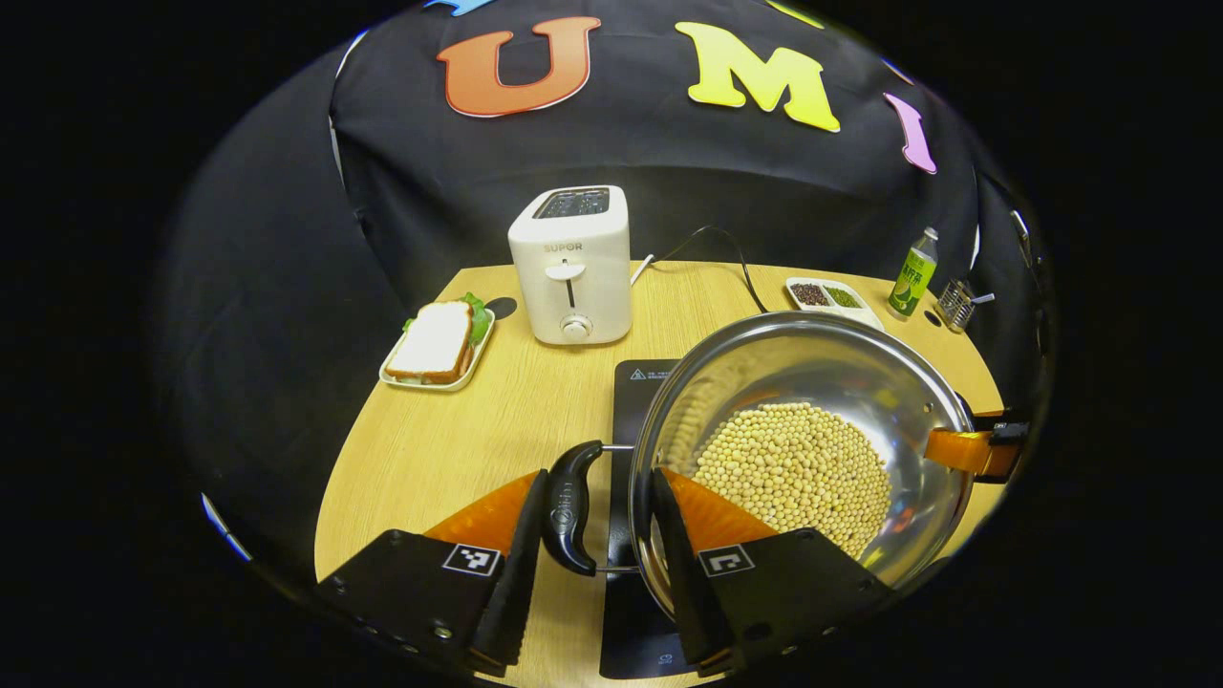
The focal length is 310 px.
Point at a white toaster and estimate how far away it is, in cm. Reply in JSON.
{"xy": [570, 227], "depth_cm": 25.0}
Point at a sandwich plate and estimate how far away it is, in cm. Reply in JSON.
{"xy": [414, 383], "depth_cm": 29.3}
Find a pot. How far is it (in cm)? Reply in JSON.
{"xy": [783, 356], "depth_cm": 20.1}
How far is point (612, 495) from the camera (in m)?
0.185
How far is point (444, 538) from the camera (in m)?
0.073
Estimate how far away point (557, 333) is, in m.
0.329
